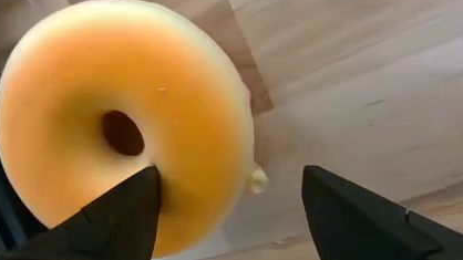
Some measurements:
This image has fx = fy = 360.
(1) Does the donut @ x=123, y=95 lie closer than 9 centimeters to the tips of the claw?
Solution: Yes.
